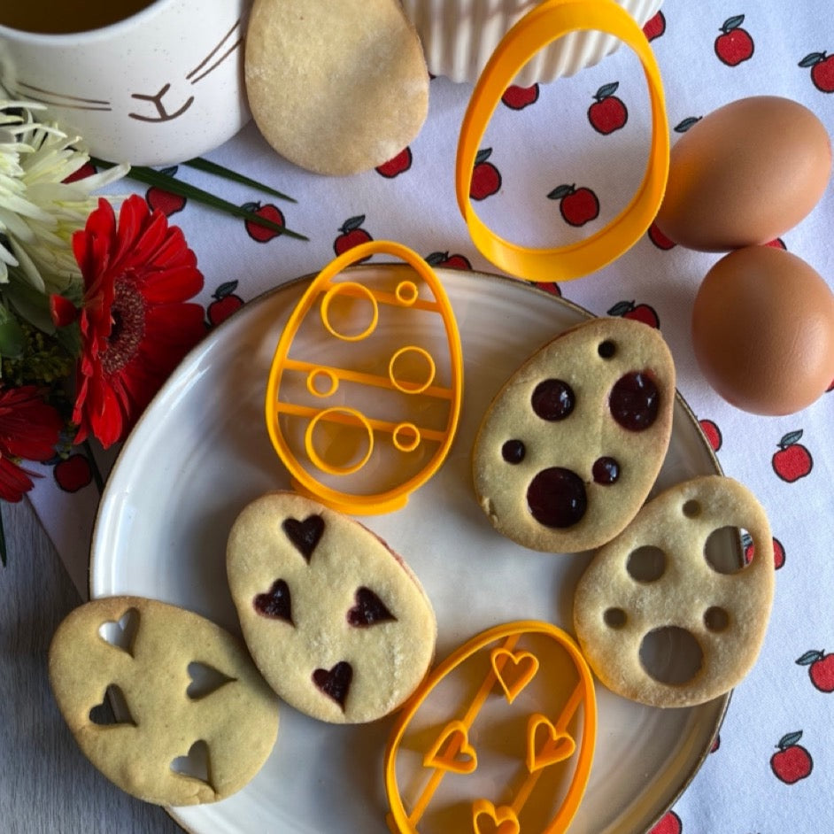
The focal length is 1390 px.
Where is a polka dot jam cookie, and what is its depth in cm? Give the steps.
Location: (577, 436)
Edge pixels: (515, 541), (644, 325)
Apparent span = sqrt((644 - 515)^2 + (541 - 325)^2) = 252 px
Physical span: about 7.4 cm
Depth = focal length * physical span / apparent span = 1390 * 7.4 / 252 = 40.8 cm
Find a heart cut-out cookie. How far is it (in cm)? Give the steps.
Location: (328, 609)
Edge pixels: (250, 505), (398, 705)
Apparent span = sqrt((398 - 250)^2 + (705 - 505)^2) = 249 px
Physical span: about 7.3 cm
Depth = focal length * physical span / apparent span = 1390 * 7.3 / 249 = 40.8 cm
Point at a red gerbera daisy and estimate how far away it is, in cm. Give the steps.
Location: (131, 314)
Edge pixels: (108, 445), (145, 203)
Apparent span = sqrt((145 - 108)^2 + (445 - 203)^2) = 245 px
Physical span: about 6.9 cm
Depth = focal length * physical span / apparent span = 1390 * 6.9 / 245 = 39.1 cm
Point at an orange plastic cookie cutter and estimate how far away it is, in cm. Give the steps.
Location: (366, 379)
Edge pixels: (348, 512), (390, 241)
Apparent span = sqrt((390 - 348)^2 + (512 - 241)^2) = 274 px
Physical span: about 8.3 cm
Depth = focal length * physical span / apparent span = 1390 * 8.3 / 274 = 42.1 cm
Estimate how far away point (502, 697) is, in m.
0.422
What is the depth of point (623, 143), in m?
0.439
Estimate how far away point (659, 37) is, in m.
0.440
